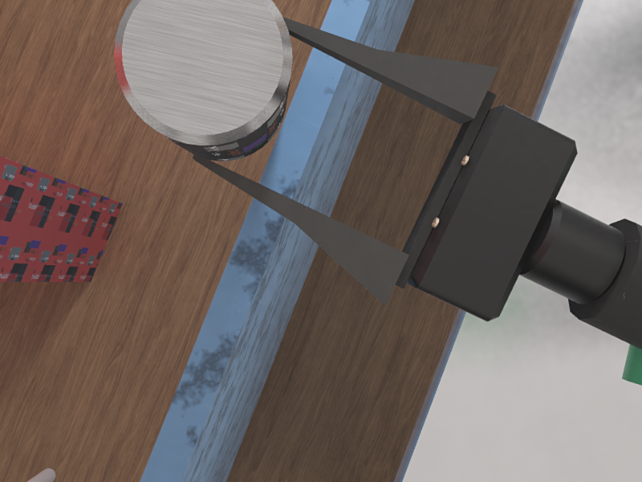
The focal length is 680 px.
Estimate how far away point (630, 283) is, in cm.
32.6
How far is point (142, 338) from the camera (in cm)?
133.2
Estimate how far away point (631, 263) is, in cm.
32.9
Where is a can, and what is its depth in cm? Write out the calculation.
Location: (206, 71)
Edge pixels: (118, 80), (290, 80)
Apparent size = 290 - 118 = 172 px
Physical size ≈ 7.1 cm
Distance = focal length * physical size / apparent size = 680 * 7.1 / 172 = 28.1 cm
